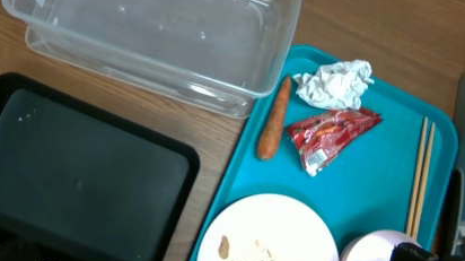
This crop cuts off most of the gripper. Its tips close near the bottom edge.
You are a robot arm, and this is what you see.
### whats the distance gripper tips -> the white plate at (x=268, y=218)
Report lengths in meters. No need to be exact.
0.40

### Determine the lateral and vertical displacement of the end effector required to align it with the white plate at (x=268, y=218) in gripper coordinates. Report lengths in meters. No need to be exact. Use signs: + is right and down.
0.07, 0.25

